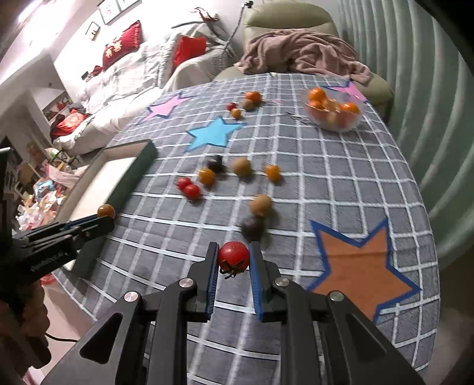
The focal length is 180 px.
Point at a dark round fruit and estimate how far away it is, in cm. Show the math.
Pixel: (252, 226)
Endpoints: (241, 230), (264, 227)
Size in the image = √((264 − 241)² + (230 − 227)²) = 23 px
Actual size ≈ 2.4 cm
Distance from the camera = focal length × actual size ÷ size in the image = 180 × 2.4 ÷ 23 = 18.8 cm
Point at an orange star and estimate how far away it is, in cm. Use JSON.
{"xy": [359, 269], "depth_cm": 14.3}
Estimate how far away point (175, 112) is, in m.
0.474
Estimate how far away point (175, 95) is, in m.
0.595
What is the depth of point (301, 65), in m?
0.671
